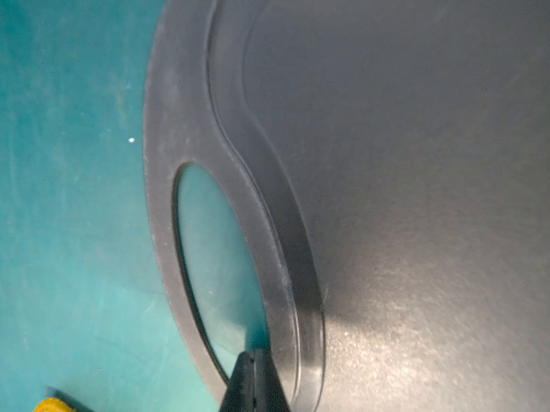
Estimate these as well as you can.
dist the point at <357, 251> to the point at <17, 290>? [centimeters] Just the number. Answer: 17
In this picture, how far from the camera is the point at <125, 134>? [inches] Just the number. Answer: 3
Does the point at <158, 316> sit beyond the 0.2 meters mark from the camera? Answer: No
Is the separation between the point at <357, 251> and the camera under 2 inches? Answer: No
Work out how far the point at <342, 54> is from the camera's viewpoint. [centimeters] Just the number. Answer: 6
